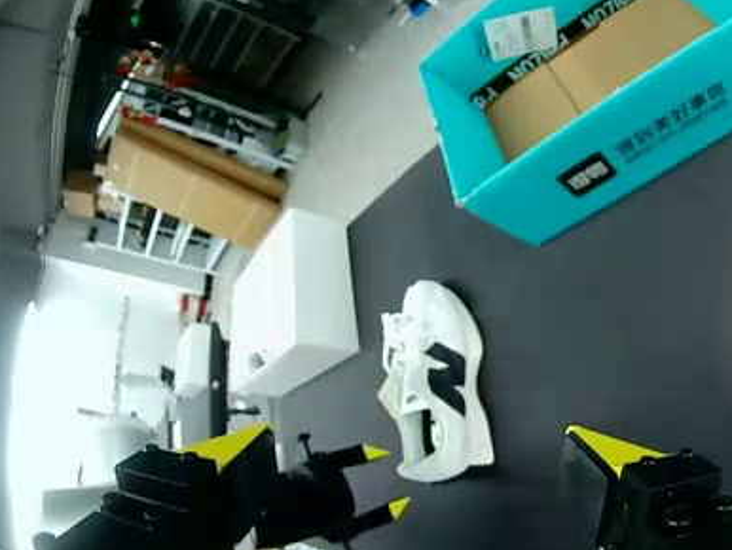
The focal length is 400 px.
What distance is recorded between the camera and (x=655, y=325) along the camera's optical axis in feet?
1.114

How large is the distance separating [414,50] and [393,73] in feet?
0.741

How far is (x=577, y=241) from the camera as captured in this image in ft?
1.453

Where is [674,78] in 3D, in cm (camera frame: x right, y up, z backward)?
(26.3, 18.1, -24.5)

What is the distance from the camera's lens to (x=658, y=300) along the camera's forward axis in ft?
1.119

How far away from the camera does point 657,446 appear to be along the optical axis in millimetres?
302

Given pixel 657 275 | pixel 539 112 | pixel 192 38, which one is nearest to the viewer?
pixel 657 275

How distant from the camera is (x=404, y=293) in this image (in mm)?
697

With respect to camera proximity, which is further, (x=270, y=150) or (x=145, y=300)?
(x=145, y=300)

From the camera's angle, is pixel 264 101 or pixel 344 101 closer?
pixel 344 101

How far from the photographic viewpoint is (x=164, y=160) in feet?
10.332

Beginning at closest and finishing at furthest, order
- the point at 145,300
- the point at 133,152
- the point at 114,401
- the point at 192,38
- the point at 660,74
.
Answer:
the point at 660,74 → the point at 133,152 → the point at 114,401 → the point at 192,38 → the point at 145,300

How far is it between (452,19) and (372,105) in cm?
84.2

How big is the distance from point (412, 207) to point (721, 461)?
2.071 ft

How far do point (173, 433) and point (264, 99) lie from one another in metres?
3.056

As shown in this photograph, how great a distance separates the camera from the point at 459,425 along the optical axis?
0.446 m

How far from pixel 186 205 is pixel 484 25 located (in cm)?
370.1

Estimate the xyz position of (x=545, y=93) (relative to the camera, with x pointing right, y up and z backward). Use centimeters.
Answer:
(26.0, 27.8, -51.7)

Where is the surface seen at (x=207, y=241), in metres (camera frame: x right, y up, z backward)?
(-2.263, 0.480, -5.408)

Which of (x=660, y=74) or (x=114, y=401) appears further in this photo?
(x=114, y=401)

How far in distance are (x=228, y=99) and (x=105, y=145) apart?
2.042m

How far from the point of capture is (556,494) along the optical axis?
15.00 inches

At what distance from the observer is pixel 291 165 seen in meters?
3.663
